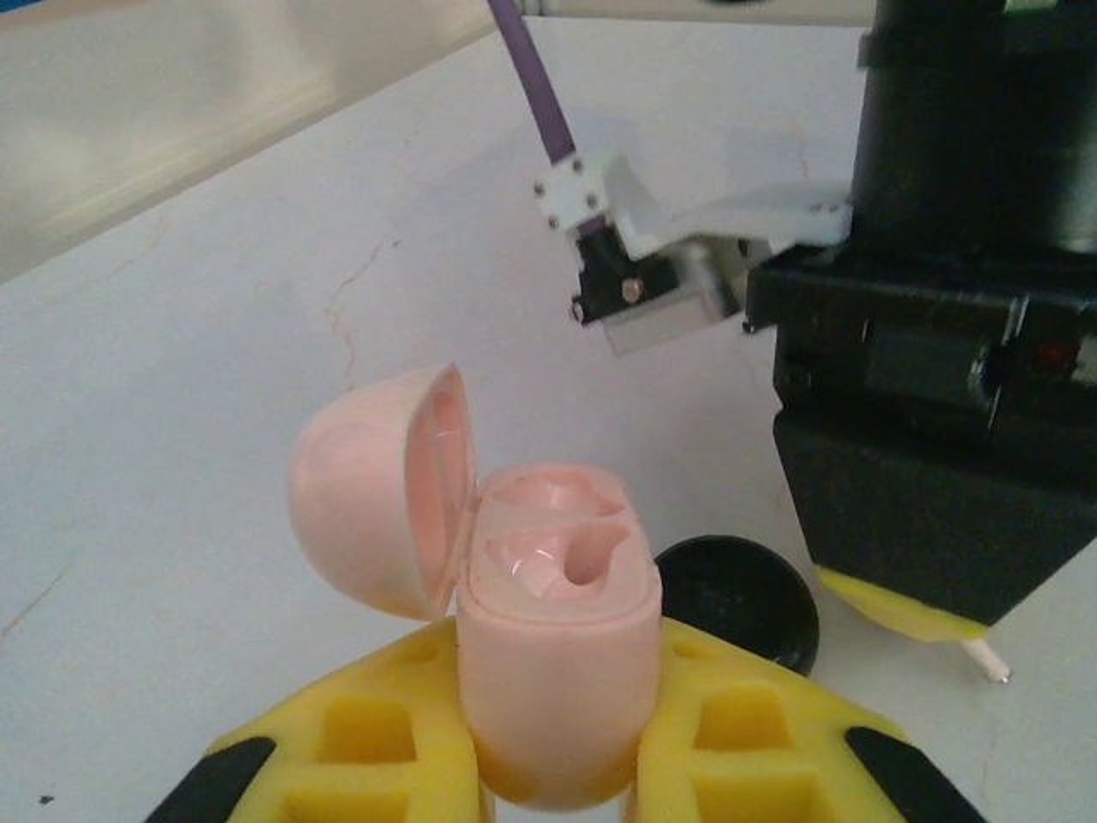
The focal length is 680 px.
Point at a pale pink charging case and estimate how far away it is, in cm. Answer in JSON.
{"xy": [542, 552], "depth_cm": 7.4}
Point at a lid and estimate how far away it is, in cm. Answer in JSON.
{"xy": [383, 467], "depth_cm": 6.3}
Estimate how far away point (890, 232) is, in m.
0.127
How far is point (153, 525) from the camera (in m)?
0.254
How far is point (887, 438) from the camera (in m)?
0.132
